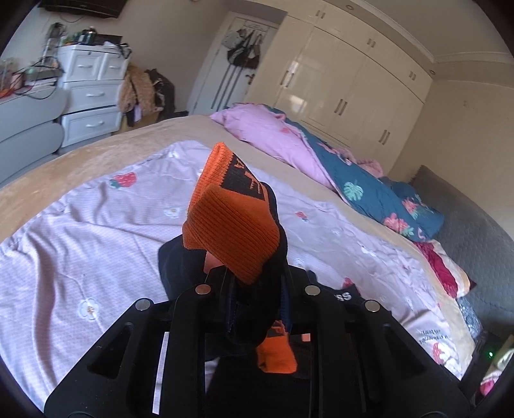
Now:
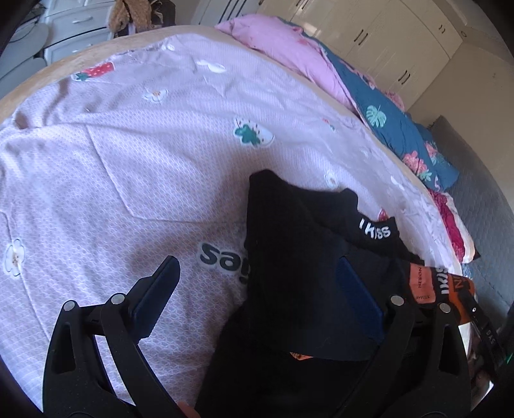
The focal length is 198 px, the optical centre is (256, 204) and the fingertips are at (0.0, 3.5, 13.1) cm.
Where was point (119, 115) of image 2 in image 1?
[153, 229]
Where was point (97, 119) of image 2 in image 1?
[138, 229]
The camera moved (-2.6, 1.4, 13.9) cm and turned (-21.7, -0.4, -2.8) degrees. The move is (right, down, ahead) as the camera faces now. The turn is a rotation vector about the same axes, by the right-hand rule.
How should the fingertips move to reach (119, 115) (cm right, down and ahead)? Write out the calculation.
Same point in image 1: (153, 229)
Lens distortion: too large to triangulate
Estimated depth ≈ 16.1 cm
Right of the camera ≈ -15.0 cm
Down from the camera ≈ -9.7 cm
Offset = (right, down, depth) - fingertips = (-15.0, -9.7, 16.1) - (0.0, 3.5, 13.1) = (-15.0, -13.2, 3.0) cm
Between the fingers? no
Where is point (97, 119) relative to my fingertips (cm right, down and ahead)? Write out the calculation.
Same point in image 1: (138, 229)
Lens distortion: too large to triangulate
Estimated depth ≈ 14.5 cm
Right of the camera ≈ -17.1 cm
Down from the camera ≈ -9.2 cm
Offset = (right, down, depth) - fingertips = (-17.1, -9.2, 14.5) - (0.0, 3.5, 13.1) = (-17.1, -12.7, 1.4) cm
Between the fingers? no
